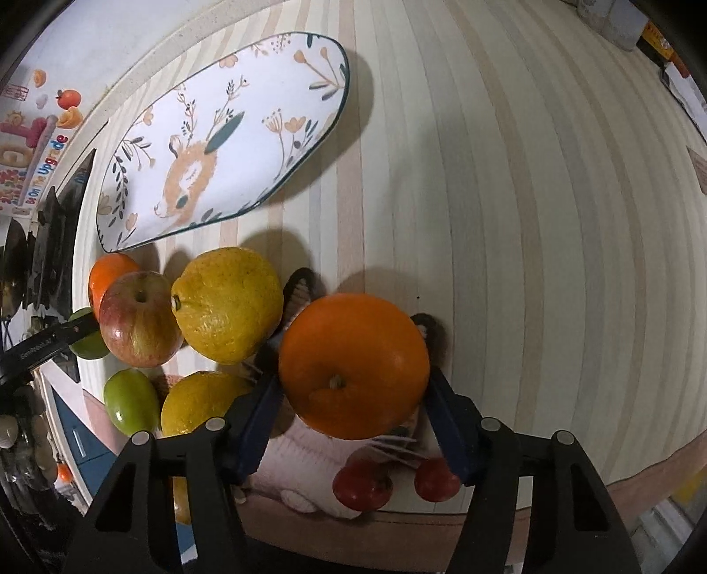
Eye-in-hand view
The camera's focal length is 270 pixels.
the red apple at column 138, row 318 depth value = 12.1 cm
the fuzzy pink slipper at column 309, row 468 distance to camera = 14.7 cm
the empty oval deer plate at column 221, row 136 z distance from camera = 15.6 cm
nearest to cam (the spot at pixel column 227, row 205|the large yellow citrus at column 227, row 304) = the large yellow citrus at column 227, row 304
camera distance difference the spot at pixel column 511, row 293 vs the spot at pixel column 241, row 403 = 3.3 cm
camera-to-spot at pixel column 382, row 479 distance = 11.8 cm
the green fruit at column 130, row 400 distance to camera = 14.8 cm
